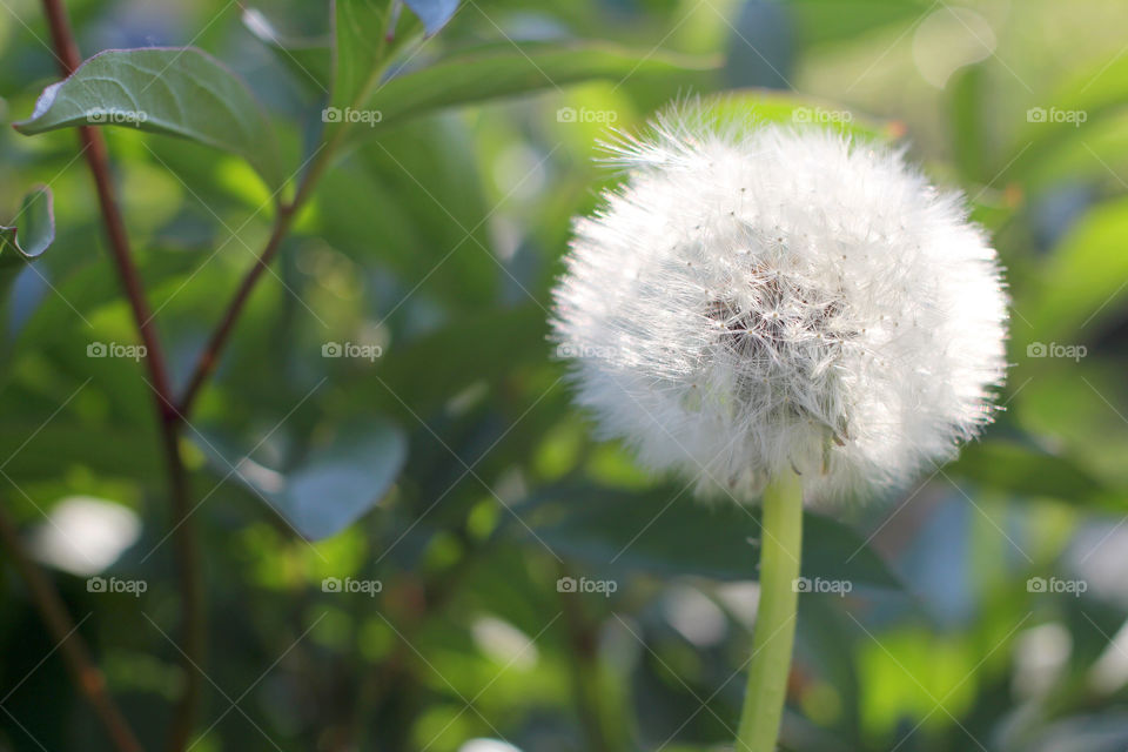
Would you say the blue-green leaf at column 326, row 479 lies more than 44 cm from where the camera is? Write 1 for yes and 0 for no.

0

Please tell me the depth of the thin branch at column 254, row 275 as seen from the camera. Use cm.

17.1 cm

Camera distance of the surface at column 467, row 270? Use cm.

22.2 cm

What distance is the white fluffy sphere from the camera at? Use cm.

15.3 cm

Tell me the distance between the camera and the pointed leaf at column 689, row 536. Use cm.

18.9 cm

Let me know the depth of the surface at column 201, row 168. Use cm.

21.2 cm

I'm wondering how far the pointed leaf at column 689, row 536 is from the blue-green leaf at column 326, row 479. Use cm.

5.1 cm

